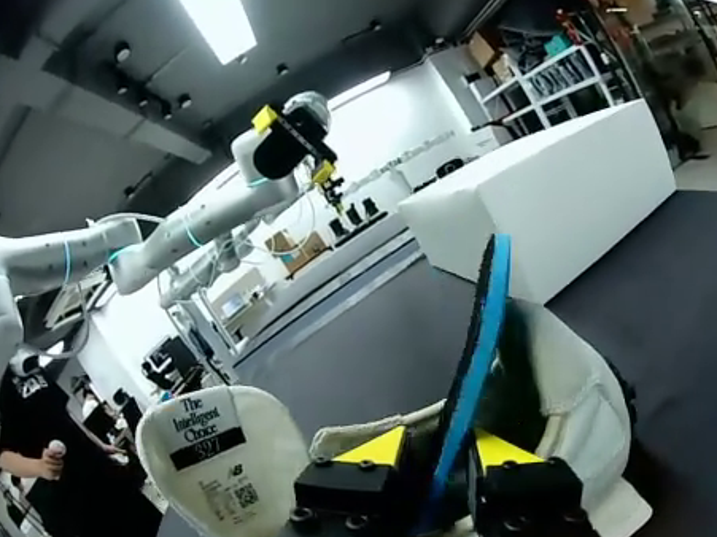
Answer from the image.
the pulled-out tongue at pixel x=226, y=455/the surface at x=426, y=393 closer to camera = pulled-out tongue at pixel x=226, y=455
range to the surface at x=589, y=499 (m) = 0.083
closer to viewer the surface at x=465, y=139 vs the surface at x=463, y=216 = surface at x=463, y=216
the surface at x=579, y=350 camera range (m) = 0.101
